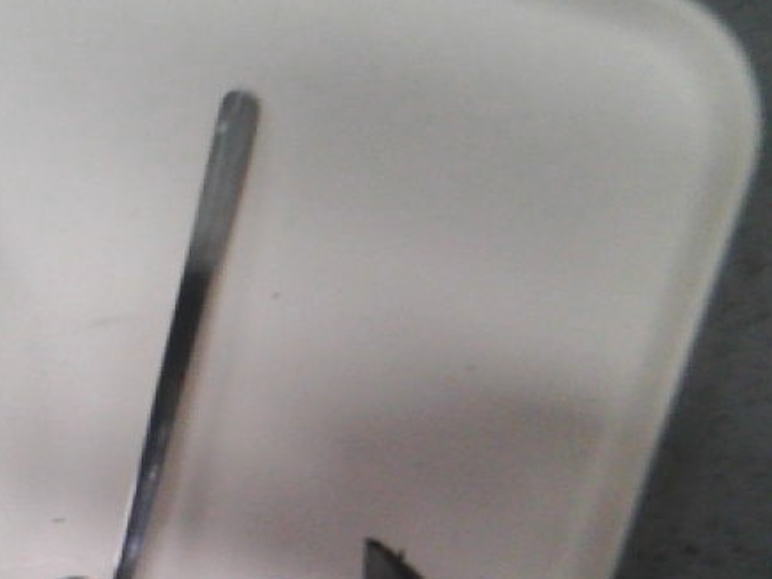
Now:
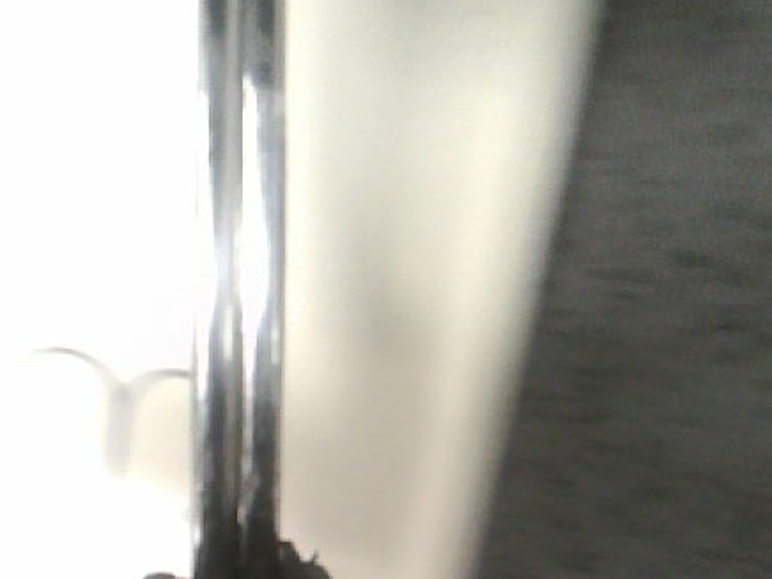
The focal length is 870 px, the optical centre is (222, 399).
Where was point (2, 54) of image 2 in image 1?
[274, 386]
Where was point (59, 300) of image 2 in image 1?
[290, 549]
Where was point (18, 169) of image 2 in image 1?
[274, 459]
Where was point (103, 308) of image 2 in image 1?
[321, 557]
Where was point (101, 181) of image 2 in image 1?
[331, 472]
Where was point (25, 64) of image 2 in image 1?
[289, 395]
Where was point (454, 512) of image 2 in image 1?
out of view
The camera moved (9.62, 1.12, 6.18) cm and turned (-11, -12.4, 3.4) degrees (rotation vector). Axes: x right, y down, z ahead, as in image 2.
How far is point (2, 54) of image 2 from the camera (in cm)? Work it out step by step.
Same point in image 1: (274, 386)
Lens distortion: small
Without the rotation = (274, 386) rotated by (11, 12.4, -3.4) degrees = (466, 203)
Shift in x = 466 - 2 = 464 px
Pixels from centre = 466 - 222 = 244 px
Depth = (focal length * move right - pixels from centre * move ahead) / shift = (870 * 9.62 - 244 * 6.18) / 464 = (8369.4 - 1507.92) / 464 = 6861.48 / 464 = 14.8 cm
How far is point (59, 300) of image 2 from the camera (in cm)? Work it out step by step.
Same point in image 1: (290, 549)
Lens distortion: small
Without the rotation = (290, 549) rotated by (11, 12.4, -3.4) degrees = (488, 373)
Shift in x = 488 - 59 = 429 px
Pixels from centre = 488 - 222 = 266 px
Depth = (focal length * move right - pixels from centre * move ahead) / shift = (870 * 9.62 - 266 * 6.18) / 429 = (8369.4 - 1643.88) / 429 = 6725.52 / 429 = 15.7 cm
